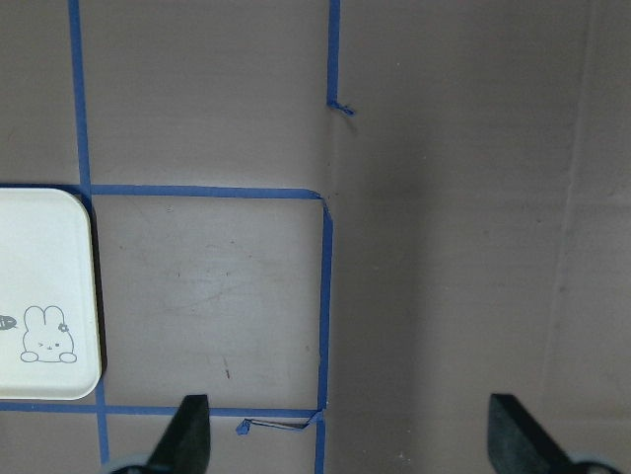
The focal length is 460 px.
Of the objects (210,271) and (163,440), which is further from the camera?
(210,271)

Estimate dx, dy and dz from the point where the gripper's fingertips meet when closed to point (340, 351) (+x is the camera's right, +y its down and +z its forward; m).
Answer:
(0.012, 0.062, 0.326)

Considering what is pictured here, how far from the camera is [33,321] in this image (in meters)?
0.477

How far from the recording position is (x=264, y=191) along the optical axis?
453 mm

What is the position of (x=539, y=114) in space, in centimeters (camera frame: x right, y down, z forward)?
(21.3, -12.0, 43.9)

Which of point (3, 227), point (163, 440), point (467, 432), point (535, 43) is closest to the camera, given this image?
point (163, 440)

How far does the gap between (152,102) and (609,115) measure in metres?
0.440

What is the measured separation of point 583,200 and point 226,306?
0.377 meters

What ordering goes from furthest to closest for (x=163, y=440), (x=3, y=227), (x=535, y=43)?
(x=3, y=227), (x=535, y=43), (x=163, y=440)

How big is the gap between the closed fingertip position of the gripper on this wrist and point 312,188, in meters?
0.312

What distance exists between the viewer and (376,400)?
19.58 inches

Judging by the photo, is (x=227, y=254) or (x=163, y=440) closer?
(x=163, y=440)

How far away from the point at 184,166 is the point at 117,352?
0.693 ft

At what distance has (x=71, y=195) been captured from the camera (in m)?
0.450

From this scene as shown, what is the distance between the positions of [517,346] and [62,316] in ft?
1.571

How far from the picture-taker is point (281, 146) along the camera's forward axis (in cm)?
44.5

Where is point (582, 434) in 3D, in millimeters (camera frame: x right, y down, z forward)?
(294, 218, 507)

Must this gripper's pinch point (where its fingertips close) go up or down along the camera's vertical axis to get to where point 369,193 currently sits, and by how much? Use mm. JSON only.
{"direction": "up", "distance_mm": 103}

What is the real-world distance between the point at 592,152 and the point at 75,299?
54.0 centimetres

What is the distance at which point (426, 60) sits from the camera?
0.429 meters

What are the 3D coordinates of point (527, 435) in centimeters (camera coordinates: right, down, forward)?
(5.5, 5.1, 11.9)

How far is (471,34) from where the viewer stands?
0.425 m

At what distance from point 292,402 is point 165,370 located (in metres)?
0.141

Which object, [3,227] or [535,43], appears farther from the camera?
[3,227]

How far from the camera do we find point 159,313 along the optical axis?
0.477 metres

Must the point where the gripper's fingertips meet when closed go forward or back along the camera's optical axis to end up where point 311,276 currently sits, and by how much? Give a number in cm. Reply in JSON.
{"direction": "forward", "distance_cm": 31.0}

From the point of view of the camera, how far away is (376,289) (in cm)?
47.3
